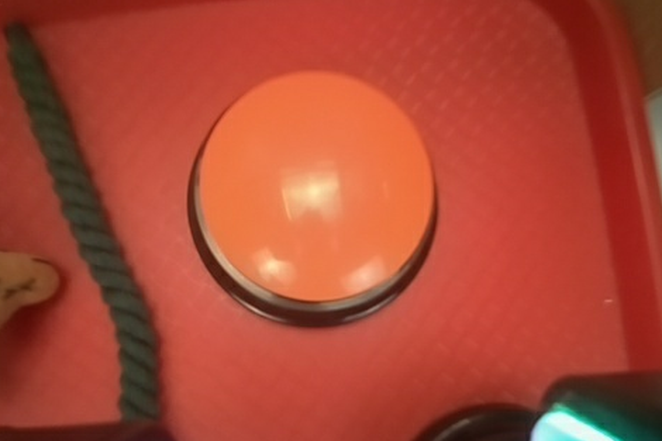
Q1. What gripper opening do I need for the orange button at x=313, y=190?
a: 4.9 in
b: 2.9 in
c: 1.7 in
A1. b

